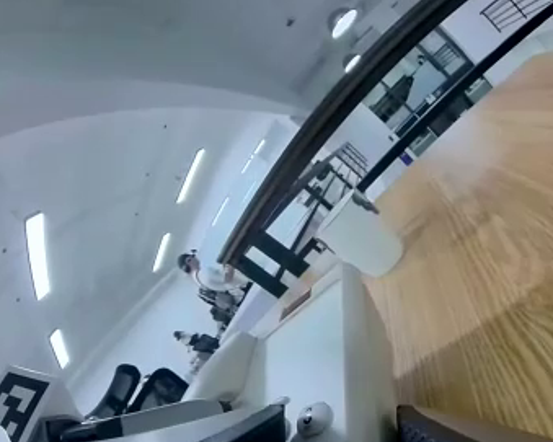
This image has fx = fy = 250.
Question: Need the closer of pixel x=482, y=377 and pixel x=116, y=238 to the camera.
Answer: Should be pixel x=482, y=377.

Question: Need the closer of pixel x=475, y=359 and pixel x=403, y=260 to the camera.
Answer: Should be pixel x=475, y=359.

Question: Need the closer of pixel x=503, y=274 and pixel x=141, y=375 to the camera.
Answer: Should be pixel x=503, y=274.

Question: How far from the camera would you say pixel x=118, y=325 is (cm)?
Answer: Roughly 483.9 centimetres from the viewpoint.

